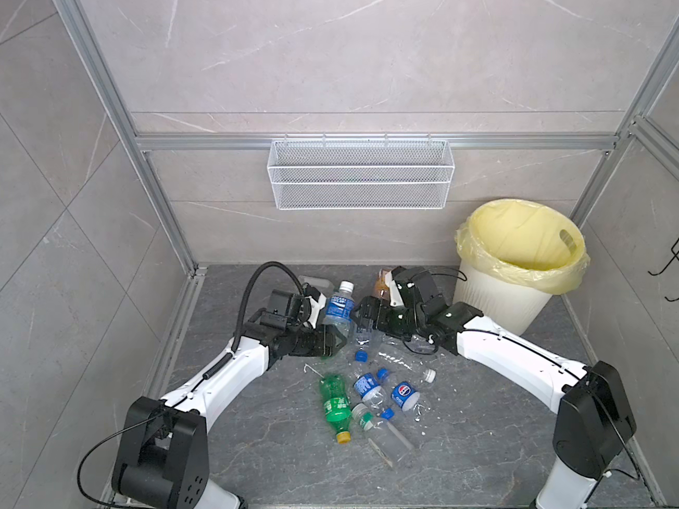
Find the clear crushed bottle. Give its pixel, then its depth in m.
(404, 364), 0.947 m
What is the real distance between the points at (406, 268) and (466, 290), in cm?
29.3
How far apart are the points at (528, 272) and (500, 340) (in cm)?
31.5
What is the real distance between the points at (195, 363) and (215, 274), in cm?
32.6
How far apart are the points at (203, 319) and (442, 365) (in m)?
0.690
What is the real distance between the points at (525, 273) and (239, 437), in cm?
73.8
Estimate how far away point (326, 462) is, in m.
0.845
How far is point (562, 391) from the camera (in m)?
0.479
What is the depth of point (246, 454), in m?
0.855
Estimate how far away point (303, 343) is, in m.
0.752
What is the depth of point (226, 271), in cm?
121.9
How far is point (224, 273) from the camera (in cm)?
122.0
